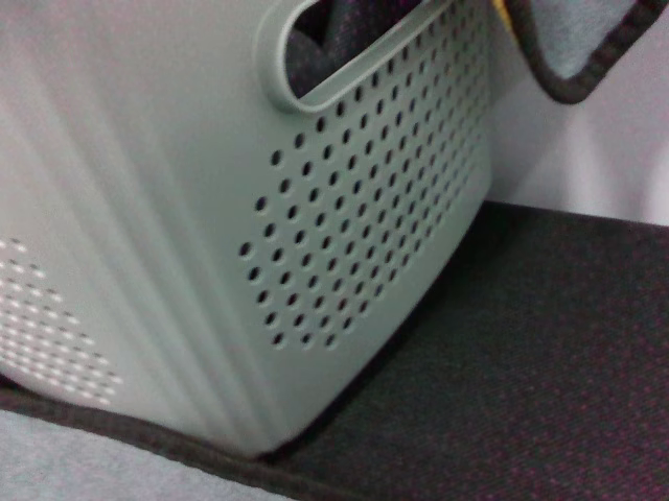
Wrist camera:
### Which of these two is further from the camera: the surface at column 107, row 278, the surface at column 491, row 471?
The surface at column 491, row 471

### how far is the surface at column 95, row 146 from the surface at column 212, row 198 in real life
36 millimetres

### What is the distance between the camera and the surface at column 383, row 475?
242 millimetres

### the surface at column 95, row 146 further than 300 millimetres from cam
No

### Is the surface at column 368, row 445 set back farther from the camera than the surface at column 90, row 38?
Yes

